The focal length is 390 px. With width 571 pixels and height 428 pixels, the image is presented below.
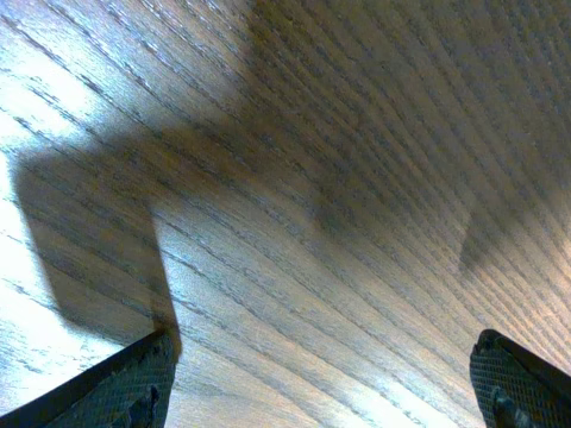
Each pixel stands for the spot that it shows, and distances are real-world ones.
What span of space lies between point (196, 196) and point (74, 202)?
0.022 m

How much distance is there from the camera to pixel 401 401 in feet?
0.408

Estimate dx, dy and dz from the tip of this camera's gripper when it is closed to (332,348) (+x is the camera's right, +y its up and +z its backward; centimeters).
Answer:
(0.6, -0.4, -1.2)

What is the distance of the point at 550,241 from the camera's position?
0.351ft

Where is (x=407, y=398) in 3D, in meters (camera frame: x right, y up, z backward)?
(0.041, -0.061, -0.125)

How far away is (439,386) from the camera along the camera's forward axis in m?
0.126

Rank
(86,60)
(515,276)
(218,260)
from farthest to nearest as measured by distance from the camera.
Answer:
(515,276) → (218,260) → (86,60)

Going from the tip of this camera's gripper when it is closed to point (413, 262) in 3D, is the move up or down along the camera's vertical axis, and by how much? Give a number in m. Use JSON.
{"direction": "up", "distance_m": 0.021}

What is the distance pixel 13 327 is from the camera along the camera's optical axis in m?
0.085

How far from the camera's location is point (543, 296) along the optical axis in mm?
117

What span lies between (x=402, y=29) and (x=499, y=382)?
0.075 m

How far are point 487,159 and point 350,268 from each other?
43 mm

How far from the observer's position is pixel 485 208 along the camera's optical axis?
0.097 metres

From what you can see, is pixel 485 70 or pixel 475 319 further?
pixel 475 319

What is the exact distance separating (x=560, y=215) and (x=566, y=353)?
0.215 ft

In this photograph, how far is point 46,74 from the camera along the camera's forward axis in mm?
66

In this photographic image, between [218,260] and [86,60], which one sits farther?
[218,260]

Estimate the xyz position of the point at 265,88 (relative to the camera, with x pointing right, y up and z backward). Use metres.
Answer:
(-0.004, 0.024, -0.074)

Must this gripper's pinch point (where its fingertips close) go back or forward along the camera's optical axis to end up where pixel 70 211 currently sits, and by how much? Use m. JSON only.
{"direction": "back", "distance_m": 0.018}

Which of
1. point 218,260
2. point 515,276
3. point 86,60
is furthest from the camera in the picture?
point 515,276

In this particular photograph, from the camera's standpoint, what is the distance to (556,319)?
124 millimetres

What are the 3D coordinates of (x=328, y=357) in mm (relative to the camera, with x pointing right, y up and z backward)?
(12, -40, -108)

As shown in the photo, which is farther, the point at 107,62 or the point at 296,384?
the point at 296,384

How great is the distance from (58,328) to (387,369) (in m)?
0.088

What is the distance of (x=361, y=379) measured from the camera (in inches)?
4.55

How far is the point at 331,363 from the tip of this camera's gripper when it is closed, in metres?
0.018

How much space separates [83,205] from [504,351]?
89 millimetres
